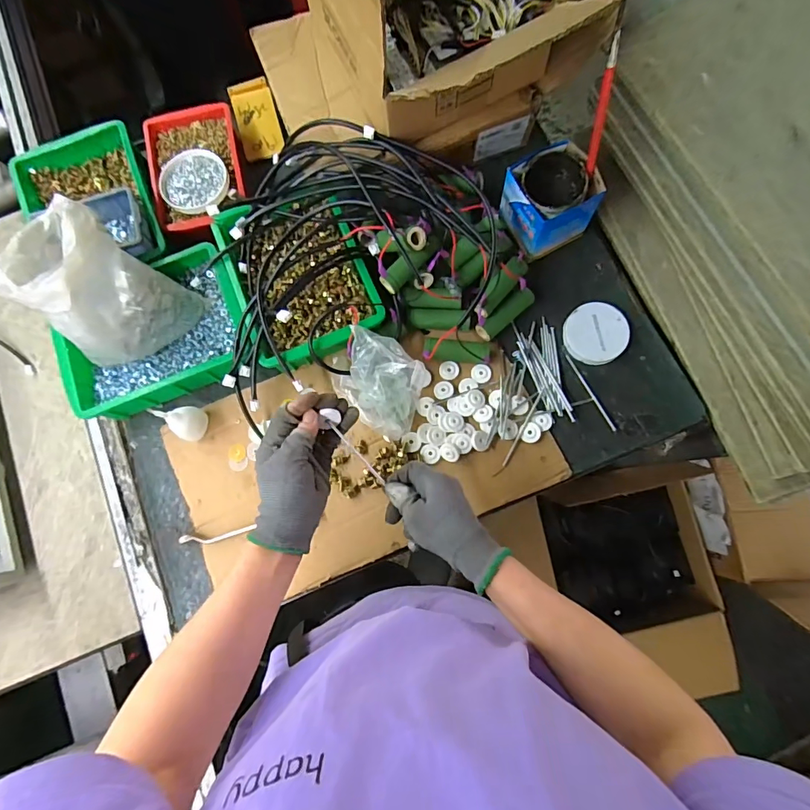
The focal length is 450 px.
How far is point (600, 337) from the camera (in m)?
0.616
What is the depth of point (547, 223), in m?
0.578
